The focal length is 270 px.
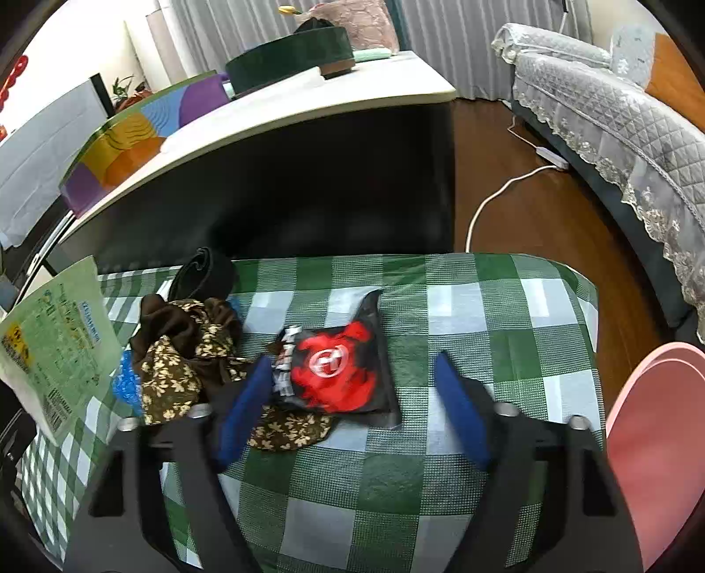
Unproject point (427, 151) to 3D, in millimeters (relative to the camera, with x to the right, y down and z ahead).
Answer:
(36, -66, 114)

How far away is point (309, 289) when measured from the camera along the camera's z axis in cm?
17.3

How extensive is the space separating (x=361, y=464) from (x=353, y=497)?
0.055 feet

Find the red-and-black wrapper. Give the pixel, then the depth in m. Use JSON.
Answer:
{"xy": [339, 366], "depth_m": 0.112}

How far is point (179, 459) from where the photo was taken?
0.049 metres

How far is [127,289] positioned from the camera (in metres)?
0.243

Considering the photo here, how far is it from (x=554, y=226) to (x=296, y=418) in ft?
2.481

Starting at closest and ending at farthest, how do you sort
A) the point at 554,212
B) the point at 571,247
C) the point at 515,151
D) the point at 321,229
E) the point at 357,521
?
the point at 357,521 < the point at 321,229 < the point at 571,247 < the point at 554,212 < the point at 515,151

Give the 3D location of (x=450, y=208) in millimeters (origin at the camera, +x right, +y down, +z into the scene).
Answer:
(56, -46, 143)

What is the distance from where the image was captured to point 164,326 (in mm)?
115

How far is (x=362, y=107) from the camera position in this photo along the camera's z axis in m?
0.101

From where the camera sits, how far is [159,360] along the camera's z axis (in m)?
0.104

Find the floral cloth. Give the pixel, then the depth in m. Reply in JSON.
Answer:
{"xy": [176, 375], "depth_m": 0.102}

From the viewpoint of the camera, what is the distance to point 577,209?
57.8 cm

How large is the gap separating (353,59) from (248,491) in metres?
0.379

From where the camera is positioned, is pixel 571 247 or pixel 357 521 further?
pixel 571 247

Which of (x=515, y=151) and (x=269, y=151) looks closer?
(x=269, y=151)

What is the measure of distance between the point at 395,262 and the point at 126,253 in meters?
0.297

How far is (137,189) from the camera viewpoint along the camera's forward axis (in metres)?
0.153
